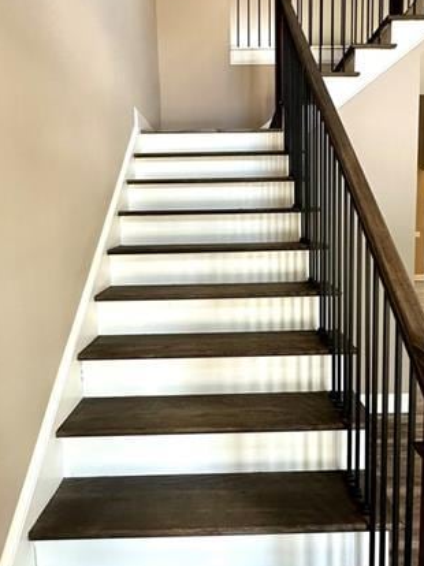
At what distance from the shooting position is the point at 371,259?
1.39 metres

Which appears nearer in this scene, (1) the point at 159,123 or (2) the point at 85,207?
(2) the point at 85,207

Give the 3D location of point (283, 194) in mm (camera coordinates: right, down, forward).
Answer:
(391, -479, 2666)

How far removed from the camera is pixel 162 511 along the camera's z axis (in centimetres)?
147

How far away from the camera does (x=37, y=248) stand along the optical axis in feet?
5.02

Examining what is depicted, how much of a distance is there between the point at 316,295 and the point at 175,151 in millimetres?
1623

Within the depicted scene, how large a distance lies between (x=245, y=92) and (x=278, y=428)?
3522 millimetres

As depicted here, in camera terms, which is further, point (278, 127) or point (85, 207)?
point (278, 127)

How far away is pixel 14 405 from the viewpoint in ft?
4.42

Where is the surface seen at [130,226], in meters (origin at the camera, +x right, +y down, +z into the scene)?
(-0.41, -0.29, 2.57)

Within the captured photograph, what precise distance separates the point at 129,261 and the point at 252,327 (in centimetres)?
67

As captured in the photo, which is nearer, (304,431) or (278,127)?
(304,431)

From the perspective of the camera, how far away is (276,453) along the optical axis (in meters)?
1.64

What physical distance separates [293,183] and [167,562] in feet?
6.14

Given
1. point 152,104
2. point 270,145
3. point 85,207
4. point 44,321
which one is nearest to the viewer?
point 44,321

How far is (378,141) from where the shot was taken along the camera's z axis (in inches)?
126

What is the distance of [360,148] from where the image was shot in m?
3.22

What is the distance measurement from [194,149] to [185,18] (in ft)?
5.44

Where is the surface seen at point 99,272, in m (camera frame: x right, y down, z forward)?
(-0.48, -0.05, 2.16)

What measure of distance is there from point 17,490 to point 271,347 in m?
0.96

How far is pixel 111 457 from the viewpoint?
166cm

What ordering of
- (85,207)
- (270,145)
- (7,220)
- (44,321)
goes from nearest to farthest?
(7,220)
(44,321)
(85,207)
(270,145)

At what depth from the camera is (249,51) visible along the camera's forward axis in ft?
14.3
